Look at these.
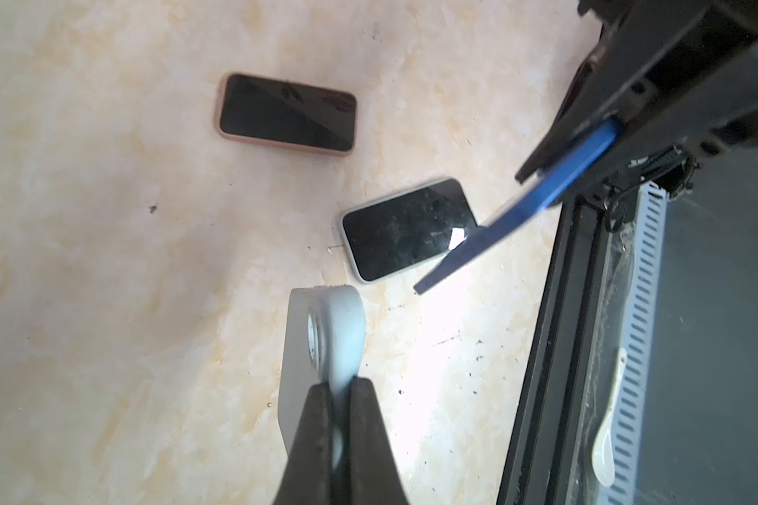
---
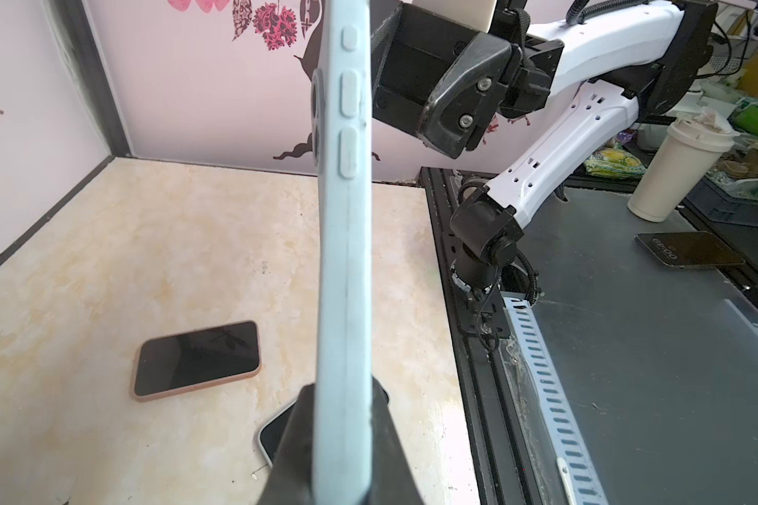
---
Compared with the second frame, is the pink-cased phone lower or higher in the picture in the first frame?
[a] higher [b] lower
a
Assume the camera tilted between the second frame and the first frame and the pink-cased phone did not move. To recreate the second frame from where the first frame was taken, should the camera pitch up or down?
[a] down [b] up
b
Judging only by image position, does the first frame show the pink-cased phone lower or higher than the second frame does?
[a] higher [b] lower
a
